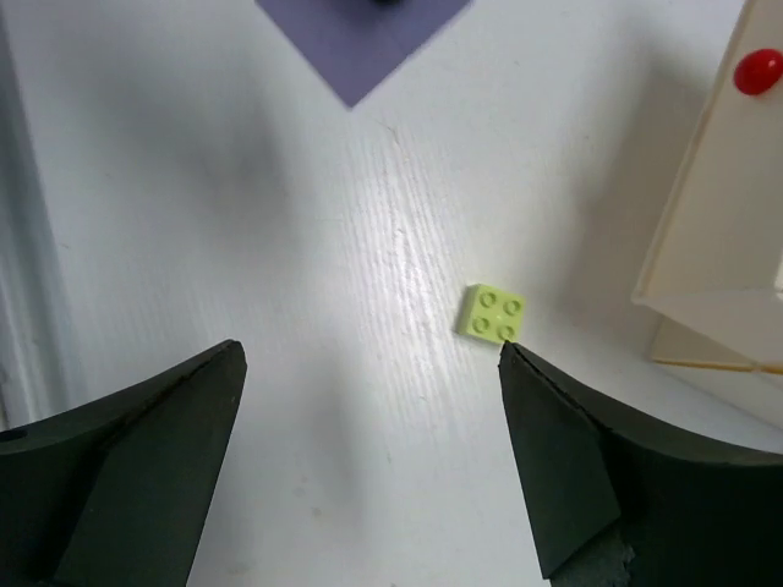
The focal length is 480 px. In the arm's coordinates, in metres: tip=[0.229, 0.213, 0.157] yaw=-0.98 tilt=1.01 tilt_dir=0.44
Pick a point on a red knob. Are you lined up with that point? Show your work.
Red knob: pixel (760, 70)
Going straight down, the gripper lands at: (327, 351)
Error right in the image ≈ 0.175 m
Error up in the image ≈ 0.125 m
Image right, in the arm's axes = (cos(yaw), sin(yaw)) = (cos(-0.98), sin(-0.98)) = (0.557, -0.830)
Image up, in the arm's axes = (-sin(yaw), cos(yaw)) = (0.830, 0.557)
Move = error right × image right + error up × image up = 0.175 × (0.557, -0.830) + 0.125 × (0.830, 0.557) = (0.201, -0.076) m
New position = tip + move = (0.229, 0.213) + (0.201, -0.076) = (0.430, 0.137) m
Length of the move = √(0.201² + (-0.076)²) = 0.215 m
Lined up (within 0.02 m)? 0.215 ≥ 0.02, so no
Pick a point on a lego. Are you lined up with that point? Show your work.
Lego: pixel (491, 317)
Going straight down, the gripper lands at: (327, 351)
Error right in the image ≈ 0.096 m
Error up in the image ≈ 0.021 m
Image right, in the arm's axes = (cos(yaw), sin(yaw)) = (cos(-0.98), sin(-0.98)) = (0.557, -0.830)
Image up, in the arm's axes = (-sin(yaw), cos(yaw)) = (0.830, 0.557)
Move = error right × image right + error up × image up = 0.096 × (0.557, -0.830) + 0.021 × (0.830, 0.557) = (0.071, -0.068) m
New position = tip + move = (0.229, 0.213) + (0.071, -0.068) = (0.300, 0.145) m
Length of the move = √(0.071² + (-0.068)²) = 0.098 m
Lined up (within 0.02 m)? 0.098 ≥ 0.02, so no
